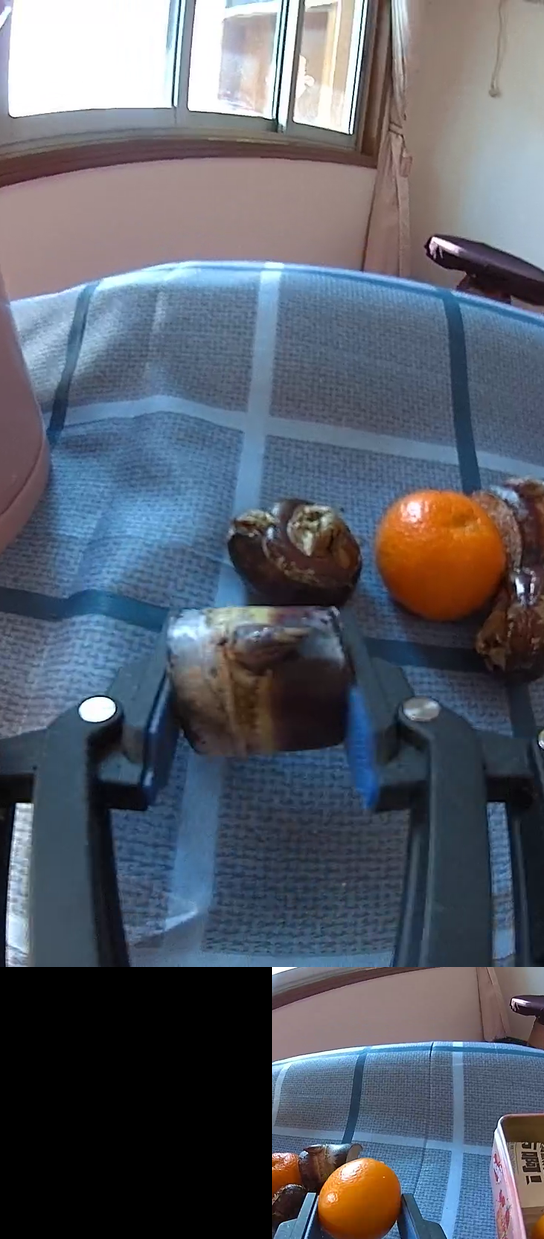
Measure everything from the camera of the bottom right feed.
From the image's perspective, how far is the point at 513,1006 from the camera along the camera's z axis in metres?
1.706

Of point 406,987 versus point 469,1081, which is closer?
point 469,1081

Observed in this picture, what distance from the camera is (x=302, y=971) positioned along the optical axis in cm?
103.5

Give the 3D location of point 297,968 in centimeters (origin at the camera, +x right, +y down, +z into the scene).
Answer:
(-47.6, -65.2, 101.2)

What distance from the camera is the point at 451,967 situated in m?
1.751

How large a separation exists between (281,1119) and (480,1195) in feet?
0.742

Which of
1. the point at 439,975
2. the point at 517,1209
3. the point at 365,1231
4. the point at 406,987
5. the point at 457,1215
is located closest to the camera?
the point at 365,1231

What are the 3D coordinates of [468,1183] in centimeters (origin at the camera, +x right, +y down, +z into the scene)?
(5.0, 6.1, 19.3)

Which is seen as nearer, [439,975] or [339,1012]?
[339,1012]

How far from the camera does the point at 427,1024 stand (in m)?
1.697

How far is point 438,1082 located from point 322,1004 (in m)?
1.051

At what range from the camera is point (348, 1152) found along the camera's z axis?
7.38 inches

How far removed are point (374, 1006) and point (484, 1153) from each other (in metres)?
1.278

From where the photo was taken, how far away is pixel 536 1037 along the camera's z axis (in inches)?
68.61

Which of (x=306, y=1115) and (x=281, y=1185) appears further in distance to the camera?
(x=306, y=1115)

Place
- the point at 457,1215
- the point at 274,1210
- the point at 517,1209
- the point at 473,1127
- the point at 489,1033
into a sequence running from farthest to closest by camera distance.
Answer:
the point at 489,1033 > the point at 473,1127 > the point at 457,1215 > the point at 274,1210 > the point at 517,1209

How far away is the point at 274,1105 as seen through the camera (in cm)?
28.3

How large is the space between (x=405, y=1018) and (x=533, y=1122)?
1.453m

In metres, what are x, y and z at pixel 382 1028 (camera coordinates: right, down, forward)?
(-0.132, -0.424, 1.416)

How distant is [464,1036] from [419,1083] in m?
1.947

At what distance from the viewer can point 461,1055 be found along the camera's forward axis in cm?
25.6

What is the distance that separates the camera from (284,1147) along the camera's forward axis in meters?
0.251
